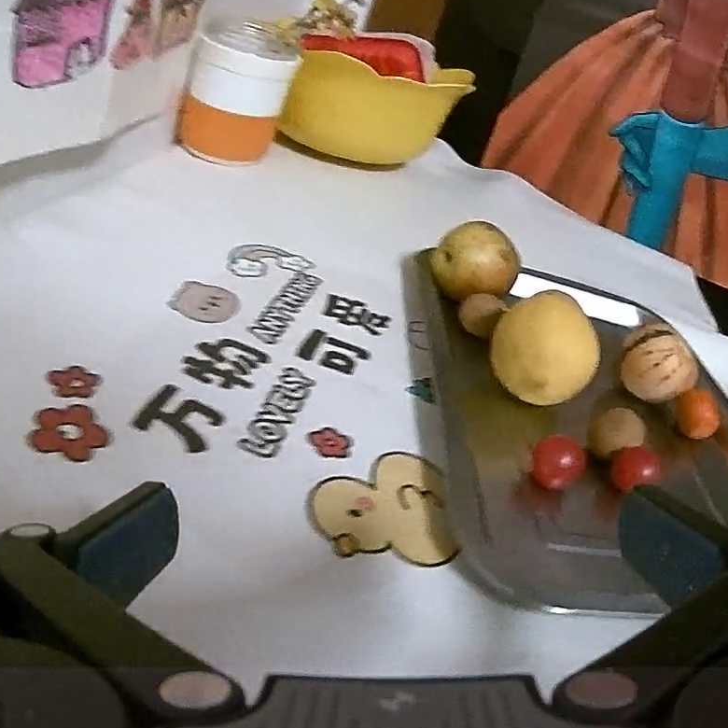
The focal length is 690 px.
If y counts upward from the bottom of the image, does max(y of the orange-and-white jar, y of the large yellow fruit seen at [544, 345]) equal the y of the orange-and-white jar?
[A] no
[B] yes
[B] yes
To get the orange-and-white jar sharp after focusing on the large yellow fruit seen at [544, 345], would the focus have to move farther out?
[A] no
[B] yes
[B] yes
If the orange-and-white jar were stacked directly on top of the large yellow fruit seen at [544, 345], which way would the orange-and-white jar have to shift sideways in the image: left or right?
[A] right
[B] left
[A] right
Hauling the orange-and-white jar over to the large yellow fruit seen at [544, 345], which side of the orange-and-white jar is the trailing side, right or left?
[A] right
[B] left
[B] left
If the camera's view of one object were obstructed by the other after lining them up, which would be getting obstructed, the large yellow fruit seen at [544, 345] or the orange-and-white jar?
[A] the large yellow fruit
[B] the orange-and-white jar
[B] the orange-and-white jar
